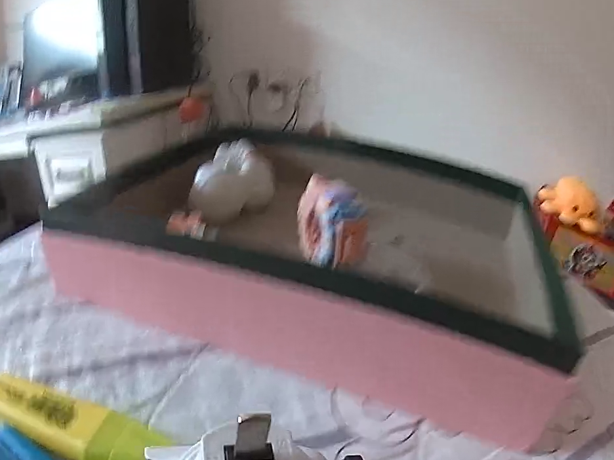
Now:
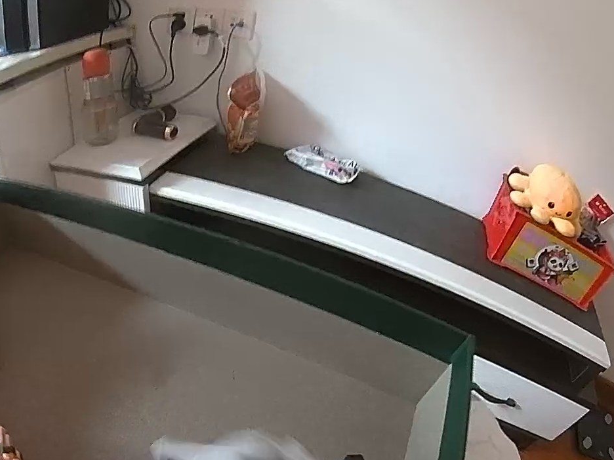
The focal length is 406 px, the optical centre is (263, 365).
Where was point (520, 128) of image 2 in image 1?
[542, 151]
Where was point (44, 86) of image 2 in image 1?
[146, 128]
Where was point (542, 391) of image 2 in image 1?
hidden
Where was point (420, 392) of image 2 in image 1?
[504, 230]
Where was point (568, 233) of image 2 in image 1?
[592, 230]
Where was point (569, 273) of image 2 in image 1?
[600, 268]
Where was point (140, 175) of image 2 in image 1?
hidden
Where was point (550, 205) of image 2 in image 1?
[575, 209]
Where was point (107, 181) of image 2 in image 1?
hidden
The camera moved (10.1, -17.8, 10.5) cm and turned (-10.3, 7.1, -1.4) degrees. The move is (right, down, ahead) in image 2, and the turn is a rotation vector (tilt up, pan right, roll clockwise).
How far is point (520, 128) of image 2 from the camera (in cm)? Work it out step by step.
Same point in image 1: (542, 151)
Lens distortion: too large to triangulate
Depth: about 72.6 cm
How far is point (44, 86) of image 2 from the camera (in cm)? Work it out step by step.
Same point in image 1: (146, 128)
Lens distortion: too large to triangulate
Depth: about 67.3 cm
